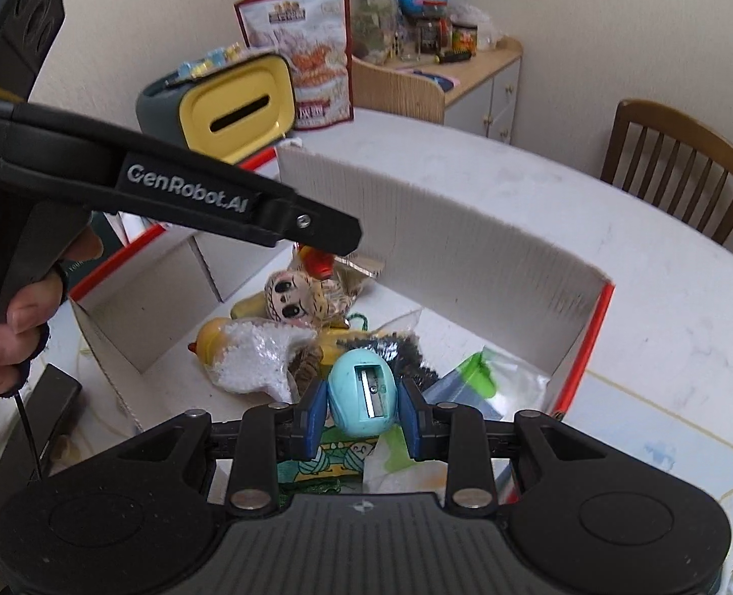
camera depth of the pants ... Pants not found
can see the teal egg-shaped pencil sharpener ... Yes
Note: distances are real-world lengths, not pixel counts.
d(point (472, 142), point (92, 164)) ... 50.8cm
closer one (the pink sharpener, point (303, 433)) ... No pink sharpener in view
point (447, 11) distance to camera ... 78.1cm
